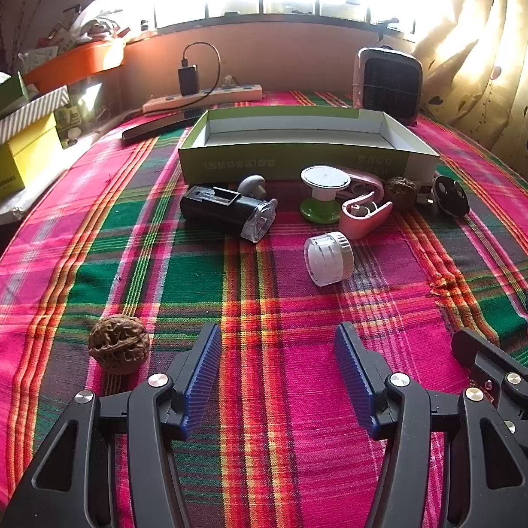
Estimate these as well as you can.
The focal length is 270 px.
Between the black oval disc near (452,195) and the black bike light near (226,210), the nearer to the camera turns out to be the black bike light.
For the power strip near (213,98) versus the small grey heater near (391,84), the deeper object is the power strip.
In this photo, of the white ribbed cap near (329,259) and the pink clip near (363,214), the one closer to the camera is the white ribbed cap.
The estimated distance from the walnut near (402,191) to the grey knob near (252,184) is 12 cm.
